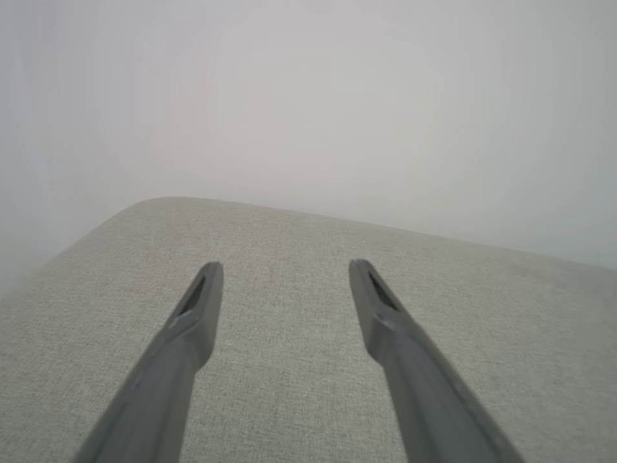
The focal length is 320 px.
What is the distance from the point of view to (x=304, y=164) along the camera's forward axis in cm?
63.4

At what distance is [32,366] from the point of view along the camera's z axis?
0.215 meters

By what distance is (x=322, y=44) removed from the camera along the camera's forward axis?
52.9cm

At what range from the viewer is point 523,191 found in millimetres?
647

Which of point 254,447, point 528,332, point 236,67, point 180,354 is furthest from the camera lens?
point 236,67

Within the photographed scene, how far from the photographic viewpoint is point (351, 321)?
293 millimetres

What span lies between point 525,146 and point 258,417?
65.3cm

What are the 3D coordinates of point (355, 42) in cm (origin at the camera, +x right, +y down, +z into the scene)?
(8.0, -32.0, 52.7)

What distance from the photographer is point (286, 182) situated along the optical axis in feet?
2.139

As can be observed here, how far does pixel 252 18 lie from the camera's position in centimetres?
51.2

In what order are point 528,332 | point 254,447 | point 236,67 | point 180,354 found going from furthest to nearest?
1. point 236,67
2. point 528,332
3. point 254,447
4. point 180,354

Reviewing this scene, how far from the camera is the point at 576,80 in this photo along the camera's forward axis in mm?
544

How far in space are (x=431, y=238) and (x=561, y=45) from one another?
398 mm

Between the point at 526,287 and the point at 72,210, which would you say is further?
the point at 72,210

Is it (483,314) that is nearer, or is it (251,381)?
(251,381)

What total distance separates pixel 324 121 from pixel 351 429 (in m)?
0.509

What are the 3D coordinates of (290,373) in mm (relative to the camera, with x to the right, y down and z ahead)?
(-13, 106, 239)

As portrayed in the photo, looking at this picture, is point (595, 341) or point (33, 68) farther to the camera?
point (33, 68)

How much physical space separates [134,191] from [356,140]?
0.486m

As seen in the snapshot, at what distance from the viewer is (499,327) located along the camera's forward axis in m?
0.314

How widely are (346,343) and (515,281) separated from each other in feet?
0.821

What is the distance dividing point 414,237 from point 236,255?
0.860ft

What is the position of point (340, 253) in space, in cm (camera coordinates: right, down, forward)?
(3.9, 2.6, 39.6)
